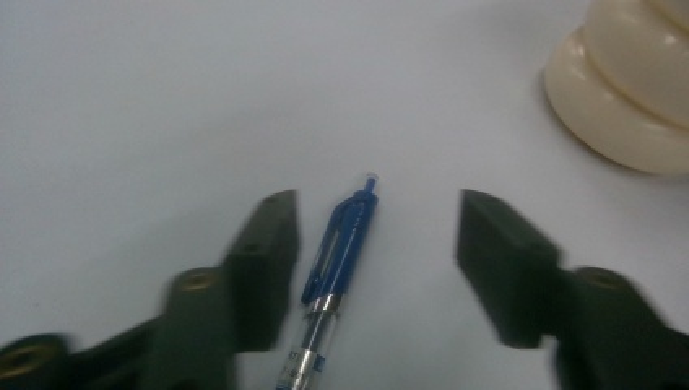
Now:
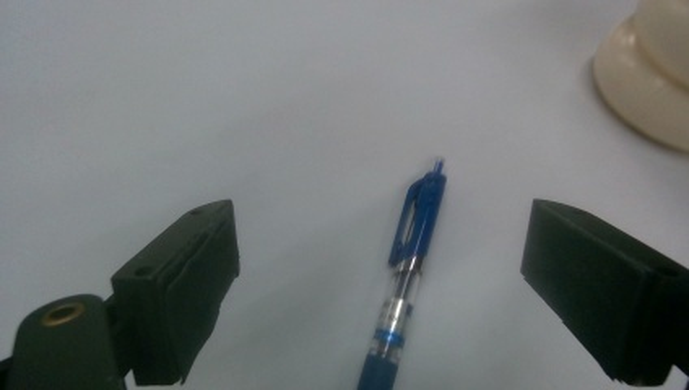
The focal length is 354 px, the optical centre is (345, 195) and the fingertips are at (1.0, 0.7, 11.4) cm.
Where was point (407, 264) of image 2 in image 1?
[321, 303]
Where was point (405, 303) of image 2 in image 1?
[314, 354]
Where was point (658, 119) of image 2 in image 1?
[609, 136]
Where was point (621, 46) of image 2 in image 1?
[571, 58]
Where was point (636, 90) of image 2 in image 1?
[586, 104]
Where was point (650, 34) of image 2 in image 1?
[599, 47]
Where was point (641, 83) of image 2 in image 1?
[591, 98]
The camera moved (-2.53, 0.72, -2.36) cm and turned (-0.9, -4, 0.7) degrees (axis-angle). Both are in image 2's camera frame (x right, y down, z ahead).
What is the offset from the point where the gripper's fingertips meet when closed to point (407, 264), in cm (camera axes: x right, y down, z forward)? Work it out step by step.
In image 1: (321, 303)
Lens distortion: small
Corrected for the turn = (321, 303) rotated by (0.9, 4, -0.7) degrees = (347, 297)
Parallax in x = 347 − 407 = -60 px
Pixels from centre = 347 − 345 = 2 px
Depth = (focal length × move right − pixels from centre × move ahead) / parallax = (354 × (-2.53) − 2 × (-2.36)) / (-60) = (-895.62 − (-4.72)) / (-60) = -890.9 / (-60) = 14.8 cm
Right of the camera = (x − centre x) × depth / focal length = (407 − 345) × 14.8 / 354 = 2.6 cm
Down from the camera = (y − centre y) × depth / focal length = (264 − 195) × 14.8 / 354 = 2.9 cm
From the fingertips = (right, down, depth) − fingertips = (2.6, 2.9, 14.8) − (1.0, 0.7, 11.4) = (1.6, 2.2, 3.4) cm
Between the fingers? no
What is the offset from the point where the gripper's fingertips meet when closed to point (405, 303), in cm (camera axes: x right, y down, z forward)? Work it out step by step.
In image 1: (314, 354)
Lens distortion: small
Corrected for the turn = (314, 354) rotated by (0.9, 4, -0.7) degrees = (341, 347)
Parallax in x = 341 − 405 = -64 px
Pixels from centre = 341 − 345 = -4 px
Depth = (focal length × move right − pixels from centre × move ahead) / parallax = (354 × (-2.53) − (-4) × (-2.36)) / (-64) = (-895.62 − 9.44) / (-64) = -905.06 / (-64) = 14.1 cm
Right of the camera = (x − centre x) × depth / focal length = (405 − 345) × 14.1 / 354 = 2.4 cm
Down from the camera = (y − centre y) × depth / focal length = (303 − 195) × 14.1 / 354 = 4.3 cm
From the fingertips = (right, down, depth) − fingertips = (2.4, 4.3, 14.1) − (1.0, 0.7, 11.4) = (1.4, 3.6, 2.7) cm
Between the fingers? no
